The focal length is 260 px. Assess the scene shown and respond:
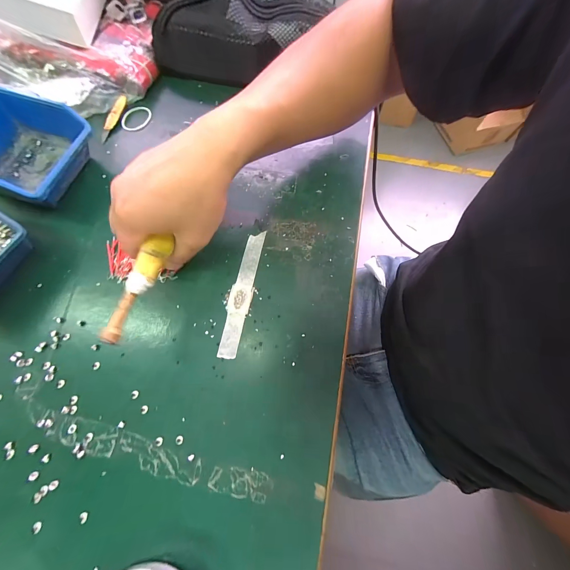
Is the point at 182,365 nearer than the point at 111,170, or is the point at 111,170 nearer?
the point at 182,365

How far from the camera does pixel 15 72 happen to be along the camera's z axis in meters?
0.322

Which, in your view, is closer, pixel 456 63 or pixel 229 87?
pixel 456 63

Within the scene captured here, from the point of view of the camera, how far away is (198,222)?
0.215 meters

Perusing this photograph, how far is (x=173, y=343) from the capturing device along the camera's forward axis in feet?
0.832

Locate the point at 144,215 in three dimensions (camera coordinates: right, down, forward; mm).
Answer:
(-108, -54, 197)

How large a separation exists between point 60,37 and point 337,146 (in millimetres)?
390

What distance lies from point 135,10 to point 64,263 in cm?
37.9

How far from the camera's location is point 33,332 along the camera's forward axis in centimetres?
25.3

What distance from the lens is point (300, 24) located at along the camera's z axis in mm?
322

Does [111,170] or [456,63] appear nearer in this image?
[456,63]

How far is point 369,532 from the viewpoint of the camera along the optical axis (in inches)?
35.87

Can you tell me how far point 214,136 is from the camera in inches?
7.88

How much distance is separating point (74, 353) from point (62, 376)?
0.021 meters

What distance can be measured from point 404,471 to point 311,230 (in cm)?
33.7

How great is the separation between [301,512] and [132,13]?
27.93 inches

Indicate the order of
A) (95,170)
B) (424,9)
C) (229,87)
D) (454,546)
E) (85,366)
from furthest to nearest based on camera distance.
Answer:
(454,546)
(229,87)
(95,170)
(85,366)
(424,9)

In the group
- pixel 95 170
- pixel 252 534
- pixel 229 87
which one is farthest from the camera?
pixel 229 87

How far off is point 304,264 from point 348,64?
0.604 ft

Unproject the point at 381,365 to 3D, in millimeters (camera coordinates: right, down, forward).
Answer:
(131, 108, 346)

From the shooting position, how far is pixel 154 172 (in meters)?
0.199

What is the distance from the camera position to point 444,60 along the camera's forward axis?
0.199 m

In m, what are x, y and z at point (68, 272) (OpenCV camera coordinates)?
(-0.236, -0.014, 0.279)
